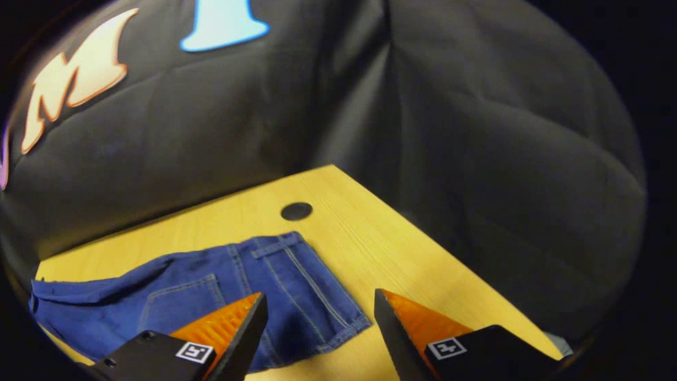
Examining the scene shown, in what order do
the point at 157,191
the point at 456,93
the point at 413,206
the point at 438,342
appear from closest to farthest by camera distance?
the point at 438,342, the point at 157,191, the point at 456,93, the point at 413,206

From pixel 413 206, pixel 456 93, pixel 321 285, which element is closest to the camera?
pixel 321 285

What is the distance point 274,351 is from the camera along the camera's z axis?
0.412 feet

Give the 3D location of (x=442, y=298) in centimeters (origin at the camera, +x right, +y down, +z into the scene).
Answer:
(11.6, 13.0, 19.0)

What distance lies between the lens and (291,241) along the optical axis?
230 millimetres

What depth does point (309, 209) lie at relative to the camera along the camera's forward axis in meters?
0.355

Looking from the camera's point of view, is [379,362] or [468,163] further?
[468,163]

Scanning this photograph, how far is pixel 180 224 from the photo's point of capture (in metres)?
0.325

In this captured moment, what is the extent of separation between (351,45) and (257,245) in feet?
1.569

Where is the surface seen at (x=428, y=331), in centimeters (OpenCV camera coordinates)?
(4.5, 7.4, 7.6)

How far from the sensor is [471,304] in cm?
17.5

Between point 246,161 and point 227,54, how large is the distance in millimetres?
244

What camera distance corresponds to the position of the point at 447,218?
22.16 inches

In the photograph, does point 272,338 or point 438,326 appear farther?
point 272,338

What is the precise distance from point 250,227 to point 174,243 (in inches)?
5.72

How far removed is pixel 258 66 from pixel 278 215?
0.305 m

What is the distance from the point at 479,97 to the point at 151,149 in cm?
70.1

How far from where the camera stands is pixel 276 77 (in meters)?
0.344

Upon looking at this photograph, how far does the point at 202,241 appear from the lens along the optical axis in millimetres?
290

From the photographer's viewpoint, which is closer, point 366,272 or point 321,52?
point 366,272

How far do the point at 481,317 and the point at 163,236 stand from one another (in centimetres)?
49.5

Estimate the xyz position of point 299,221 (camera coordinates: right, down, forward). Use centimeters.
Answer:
(-6.0, 5.5, 32.9)

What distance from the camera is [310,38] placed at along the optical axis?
12.78 inches
